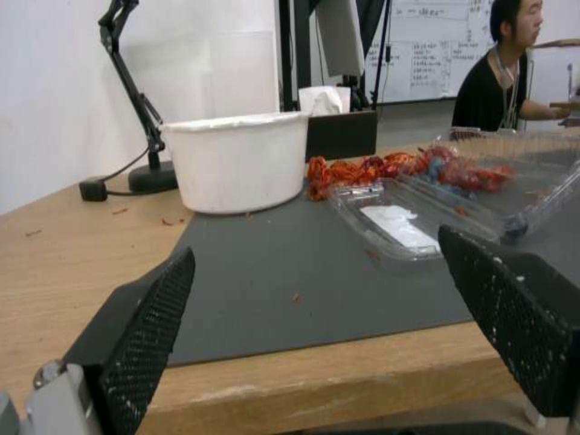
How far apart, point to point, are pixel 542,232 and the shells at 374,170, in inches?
8.5 inches
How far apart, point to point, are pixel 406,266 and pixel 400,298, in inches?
1.7 inches
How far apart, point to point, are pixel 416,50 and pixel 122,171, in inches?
99.7 inches
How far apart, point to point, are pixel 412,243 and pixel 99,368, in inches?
10.7 inches
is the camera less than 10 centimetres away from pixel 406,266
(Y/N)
N
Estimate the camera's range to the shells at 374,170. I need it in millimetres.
452 millimetres
